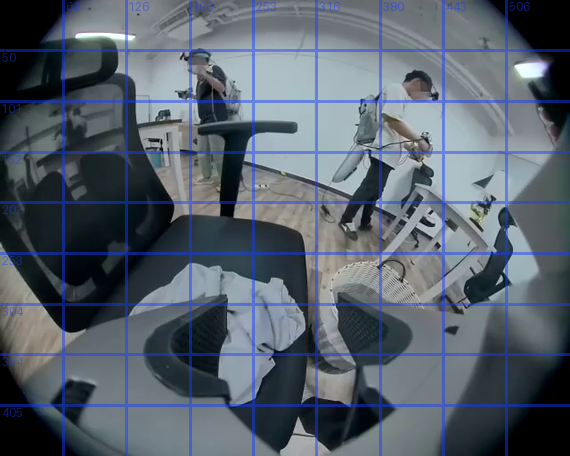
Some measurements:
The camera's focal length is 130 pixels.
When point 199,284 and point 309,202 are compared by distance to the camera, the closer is point 199,284.
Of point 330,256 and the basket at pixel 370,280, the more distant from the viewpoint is point 330,256.
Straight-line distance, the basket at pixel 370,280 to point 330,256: fifty-two centimetres.
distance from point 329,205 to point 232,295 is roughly one hundred eighty-six centimetres
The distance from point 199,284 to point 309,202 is one hundred sixty-nine centimetres.
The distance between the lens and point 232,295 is twenty centimetres.
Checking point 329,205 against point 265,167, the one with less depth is point 329,205.
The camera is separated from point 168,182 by one hundred forty-four centimetres.
